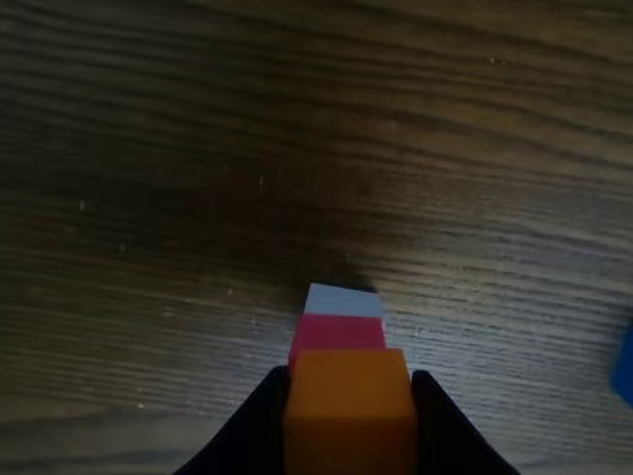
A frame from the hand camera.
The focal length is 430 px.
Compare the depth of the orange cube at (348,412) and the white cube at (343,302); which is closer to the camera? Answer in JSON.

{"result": "orange cube"}

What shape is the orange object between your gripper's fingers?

A cube

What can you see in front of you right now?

Coloured blocks lined up at the gripper in front of a dark, wood-grained surface, with part of another object at the right edge.

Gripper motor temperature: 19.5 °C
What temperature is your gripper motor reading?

19.5 °C

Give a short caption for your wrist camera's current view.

Gripper over blocks on wood

